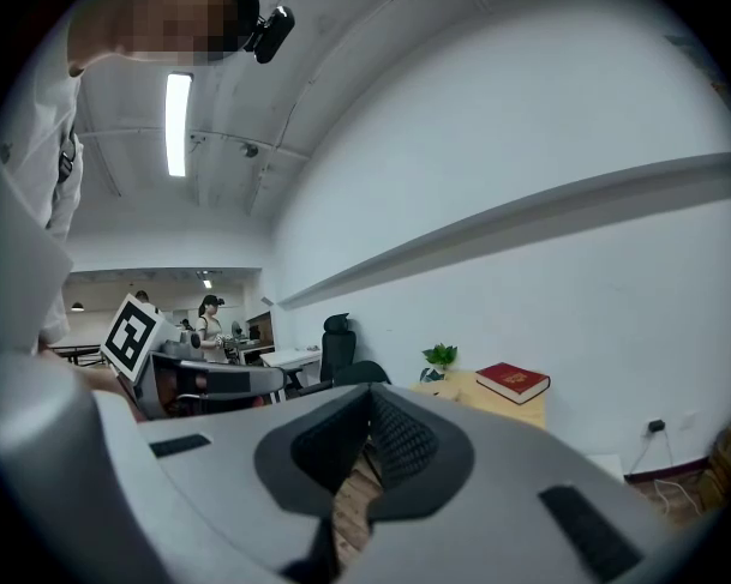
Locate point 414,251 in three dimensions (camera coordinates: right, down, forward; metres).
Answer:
(0.313, -0.262, 1.116)

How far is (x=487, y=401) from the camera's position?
542 mm

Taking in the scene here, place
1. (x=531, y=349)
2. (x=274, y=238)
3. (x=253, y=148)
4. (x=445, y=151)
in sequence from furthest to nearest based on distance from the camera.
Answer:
1. (x=274, y=238)
2. (x=253, y=148)
3. (x=445, y=151)
4. (x=531, y=349)

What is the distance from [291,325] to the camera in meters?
2.892

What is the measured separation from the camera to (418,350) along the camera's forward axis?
110.9cm

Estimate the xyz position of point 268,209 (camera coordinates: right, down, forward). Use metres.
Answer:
(-1.794, -1.528, 2.958)

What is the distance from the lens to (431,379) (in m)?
0.742

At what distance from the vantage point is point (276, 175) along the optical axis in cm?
220.5

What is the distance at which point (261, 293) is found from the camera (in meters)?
3.024

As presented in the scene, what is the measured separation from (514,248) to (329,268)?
1355 millimetres

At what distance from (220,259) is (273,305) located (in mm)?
1201

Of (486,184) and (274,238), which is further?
(274,238)

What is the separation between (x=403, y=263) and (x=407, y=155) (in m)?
0.690

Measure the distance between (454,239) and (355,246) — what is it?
26.90 inches

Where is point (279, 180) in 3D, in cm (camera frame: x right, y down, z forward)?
(-128.9, -166.1, 231.4)

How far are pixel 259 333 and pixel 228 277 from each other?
242.6cm

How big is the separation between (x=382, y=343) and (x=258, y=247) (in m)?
2.927

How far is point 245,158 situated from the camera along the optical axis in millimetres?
1903

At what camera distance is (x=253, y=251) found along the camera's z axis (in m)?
2.947

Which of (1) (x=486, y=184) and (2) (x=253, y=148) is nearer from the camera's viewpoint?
(1) (x=486, y=184)

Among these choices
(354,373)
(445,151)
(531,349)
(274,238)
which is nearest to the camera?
(531,349)

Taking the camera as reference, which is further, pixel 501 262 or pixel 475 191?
pixel 501 262

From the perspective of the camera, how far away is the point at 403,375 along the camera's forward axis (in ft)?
3.923
